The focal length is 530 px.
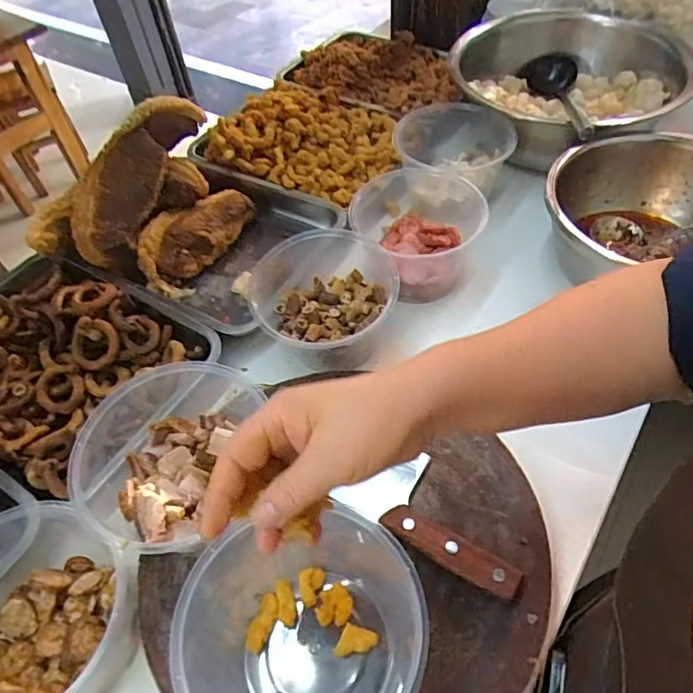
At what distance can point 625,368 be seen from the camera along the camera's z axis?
338 mm

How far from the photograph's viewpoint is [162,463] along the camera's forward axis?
0.493 meters

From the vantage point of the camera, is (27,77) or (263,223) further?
(27,77)

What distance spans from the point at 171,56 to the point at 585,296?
8.874ft

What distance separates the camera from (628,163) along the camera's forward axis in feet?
2.529

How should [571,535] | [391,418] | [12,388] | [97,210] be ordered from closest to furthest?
1. [391,418]
2. [571,535]
3. [12,388]
4. [97,210]

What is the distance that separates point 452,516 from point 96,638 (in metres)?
0.338

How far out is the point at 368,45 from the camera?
40.71 inches

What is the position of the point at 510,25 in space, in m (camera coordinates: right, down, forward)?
(0.285, -0.558, 0.921)

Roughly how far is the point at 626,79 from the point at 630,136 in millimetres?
237

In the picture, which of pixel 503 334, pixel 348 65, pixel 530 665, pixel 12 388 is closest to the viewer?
pixel 503 334

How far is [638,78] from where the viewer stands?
0.884 metres

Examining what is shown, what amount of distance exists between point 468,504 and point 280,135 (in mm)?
638

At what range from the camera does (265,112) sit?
0.876 meters

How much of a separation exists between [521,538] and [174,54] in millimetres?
2691

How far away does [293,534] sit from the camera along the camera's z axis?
1.002 feet

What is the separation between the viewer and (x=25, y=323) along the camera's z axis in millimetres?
687

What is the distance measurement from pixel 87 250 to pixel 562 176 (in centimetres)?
67.1

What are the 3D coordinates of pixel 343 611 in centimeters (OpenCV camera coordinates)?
(-0.3, 21.9, 43.8)

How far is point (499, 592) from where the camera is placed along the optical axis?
43.5cm

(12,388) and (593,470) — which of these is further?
(12,388)

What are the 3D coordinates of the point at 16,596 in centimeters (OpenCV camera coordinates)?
(-30.2, 22.8, 48.5)
